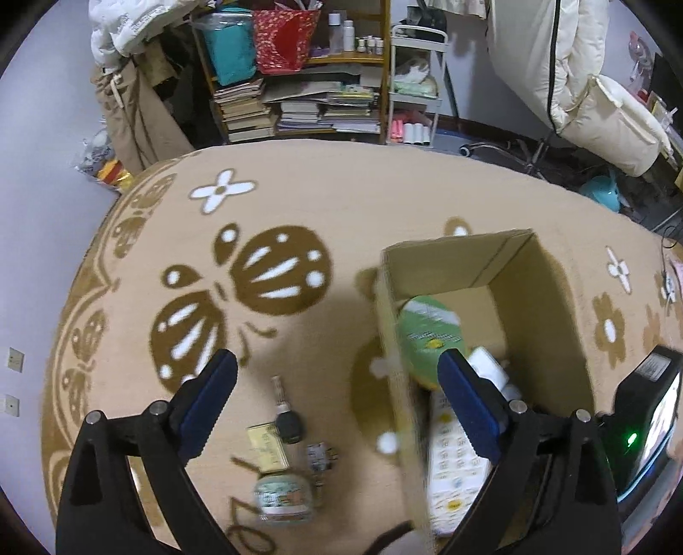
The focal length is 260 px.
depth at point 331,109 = 92cm.
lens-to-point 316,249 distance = 30cm.
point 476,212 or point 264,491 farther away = Point 476,212.
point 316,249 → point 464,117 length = 128cm.
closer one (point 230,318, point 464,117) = Point 230,318.
